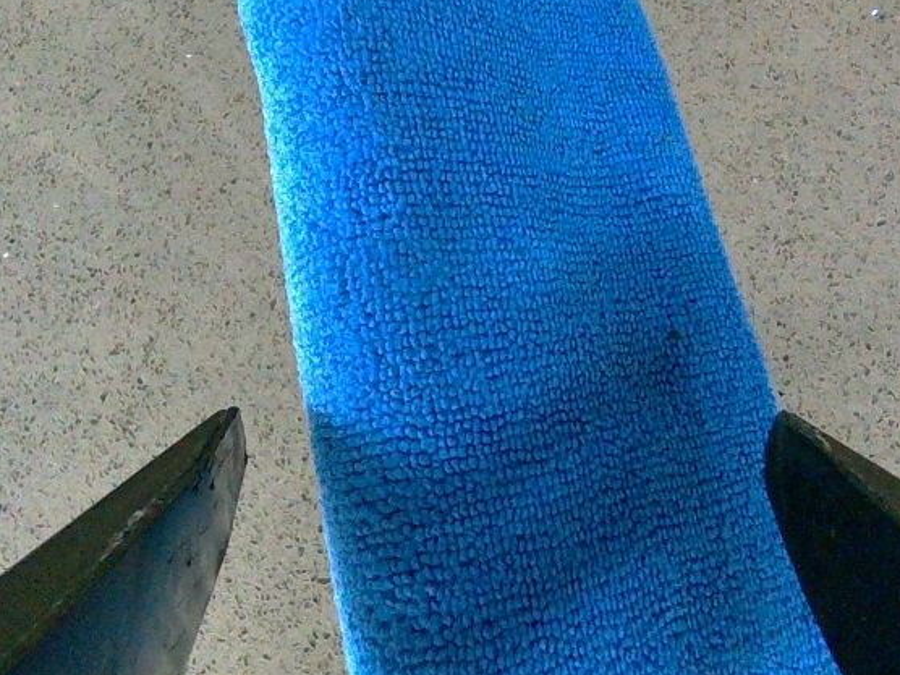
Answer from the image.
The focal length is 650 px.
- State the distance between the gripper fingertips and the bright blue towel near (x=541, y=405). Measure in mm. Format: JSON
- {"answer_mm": 9}
